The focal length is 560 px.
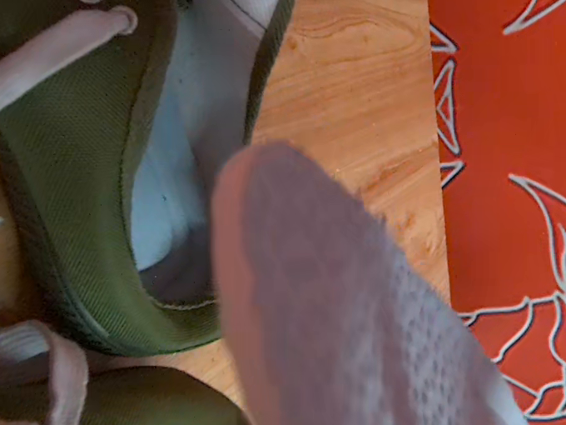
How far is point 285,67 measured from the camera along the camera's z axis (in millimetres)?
373

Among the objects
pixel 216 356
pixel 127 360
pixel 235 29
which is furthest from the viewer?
pixel 216 356

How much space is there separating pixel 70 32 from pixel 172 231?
104mm

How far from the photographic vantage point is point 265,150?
88 mm

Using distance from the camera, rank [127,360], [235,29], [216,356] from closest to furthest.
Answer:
[235,29], [127,360], [216,356]

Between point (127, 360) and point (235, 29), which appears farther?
point (127, 360)

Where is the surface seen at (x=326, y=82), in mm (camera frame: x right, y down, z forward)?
(35, -89, 413)

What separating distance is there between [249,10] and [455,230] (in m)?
0.558

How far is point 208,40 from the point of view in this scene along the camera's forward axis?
0.234 metres

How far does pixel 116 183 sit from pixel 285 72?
201 mm

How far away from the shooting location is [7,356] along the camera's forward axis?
198 millimetres

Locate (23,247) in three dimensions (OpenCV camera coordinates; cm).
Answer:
(-9.2, 1.2, 24.2)

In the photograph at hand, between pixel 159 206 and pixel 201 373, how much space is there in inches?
4.01

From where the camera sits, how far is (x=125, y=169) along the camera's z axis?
19.4cm

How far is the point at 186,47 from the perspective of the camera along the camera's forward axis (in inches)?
9.87

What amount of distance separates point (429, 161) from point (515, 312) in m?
0.251

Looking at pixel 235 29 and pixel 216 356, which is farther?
pixel 216 356

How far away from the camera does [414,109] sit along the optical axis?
21.58 inches

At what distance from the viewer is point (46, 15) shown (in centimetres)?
18.2

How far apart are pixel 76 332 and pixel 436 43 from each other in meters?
0.551

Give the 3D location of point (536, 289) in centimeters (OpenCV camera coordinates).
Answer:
(32.4, 9.3, 66.4)

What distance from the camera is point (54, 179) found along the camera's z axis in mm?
196
